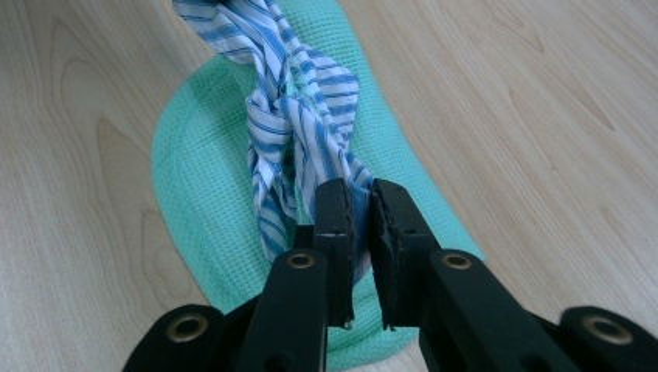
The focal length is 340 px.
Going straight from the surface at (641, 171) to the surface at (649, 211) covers 2.8 centimeters.
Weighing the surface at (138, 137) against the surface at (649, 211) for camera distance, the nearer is the surface at (138, 137).
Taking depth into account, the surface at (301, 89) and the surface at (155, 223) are 9.6 centimeters apart.
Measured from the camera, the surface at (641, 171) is 21.4 centimeters away.
